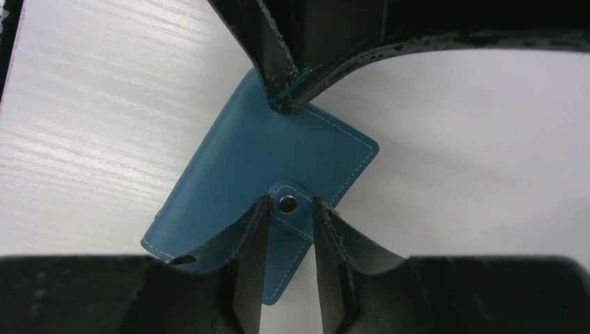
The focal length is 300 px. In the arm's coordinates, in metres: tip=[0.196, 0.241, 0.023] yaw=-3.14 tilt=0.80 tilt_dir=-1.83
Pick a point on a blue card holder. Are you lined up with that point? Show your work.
Blue card holder: at (296, 158)
Spot straight below the gripper: (290, 201)
Error right in the image ≈ 0.003 m
Error up in the image ≈ 0.021 m
Image right, in the arm's axes = (cos(yaw), sin(yaw)) = (cos(-3.14), sin(-3.14)) = (-1.000, -0.002)
Image up, in the arm's axes = (-sin(yaw), cos(yaw)) = (0.002, -1.000)
Move = error right × image right + error up × image up = 0.003 × (-1.000, -0.002) + 0.021 × (0.002, -1.000) = (-0.003, -0.021) m
New position = tip + move = (0.196, 0.241) + (-0.003, -0.021) = (0.193, 0.220) m
Length of the move = √((-0.003)² + (-0.021)²) = 0.021 m
Lined up (within 0.02 m)? 0.021 ≥ 0.02, so no
